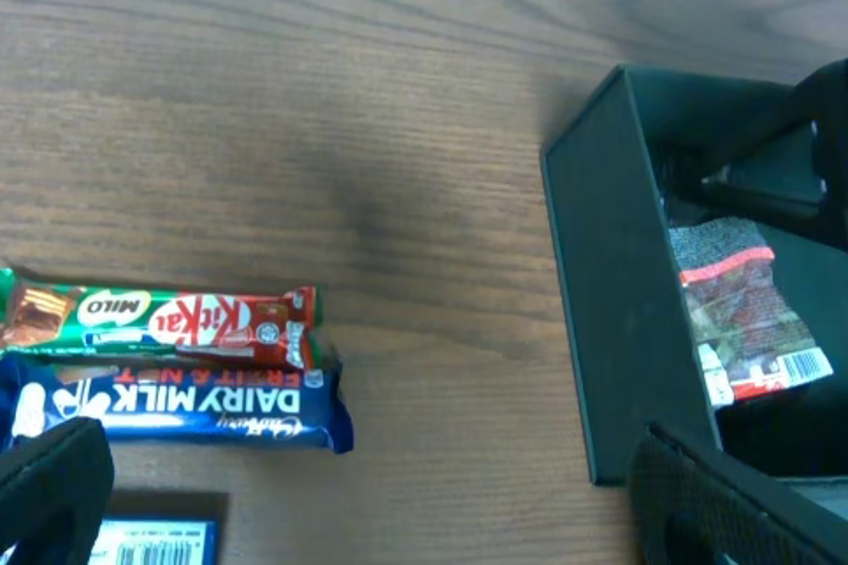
**Would the Dairy Milk bar at 160,404 remain out ahead of the end effector after it moves 50 mm forward?
(1) No
(2) Yes**
2

**Hey, is the KitKat bar at 160,311 within 80 mm of your fingertips right now?
(1) Yes
(2) No**
2

**How far ahead of your fingertips is the barcode packet at 160,539, counting only the way the gripper faces?
(1) 211 mm
(2) 117 mm
(3) 65 mm**
3

**The barcode packet at 160,539 is on the left or the right of the end effector?
(1) left
(2) right**
1

**what sideways move puts the gripper in line with the Dairy Milk bar at 160,404?
(1) right: 80 mm
(2) left: 80 mm**
2

